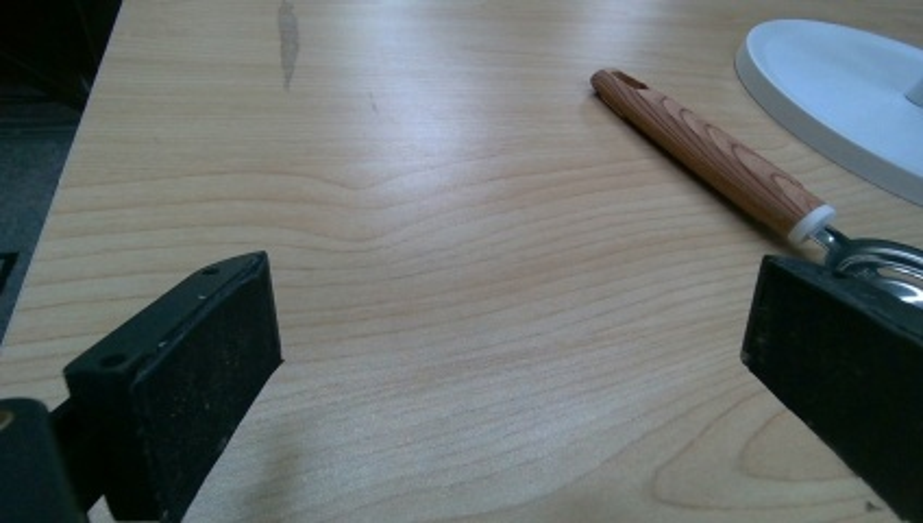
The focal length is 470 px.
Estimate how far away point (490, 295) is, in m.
0.146
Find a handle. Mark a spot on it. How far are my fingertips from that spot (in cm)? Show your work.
Where the fingertips would meet: at (503, 270), depth ≈ 11.2 cm
Handle: at (765, 190), depth ≈ 18.0 cm
Forward = object depth - fingertip depth = 18.0 - 11.2 = 6.8 cm
Right of the fingertips ≈ 10.6 cm
Down from the fingertips ≈ -2.9 cm
Total distance = √(forward² + right² + down²) = √(6.8² + 10.6² + (-2.9)²) = 12.9 cm
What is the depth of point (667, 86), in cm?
26.0
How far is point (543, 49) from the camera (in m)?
0.263
